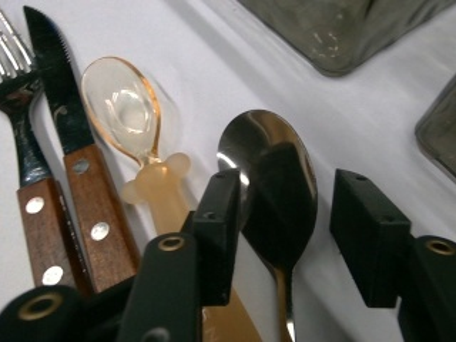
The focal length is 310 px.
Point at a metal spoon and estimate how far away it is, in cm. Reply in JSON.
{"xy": [268, 185], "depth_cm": 8.9}
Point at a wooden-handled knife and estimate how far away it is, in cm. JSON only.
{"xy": [71, 164], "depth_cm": 11.2}
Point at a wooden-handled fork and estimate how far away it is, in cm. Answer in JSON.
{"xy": [19, 156], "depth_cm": 11.9}
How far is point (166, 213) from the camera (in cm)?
10.2
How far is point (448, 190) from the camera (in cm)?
11.2
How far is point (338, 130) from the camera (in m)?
0.125
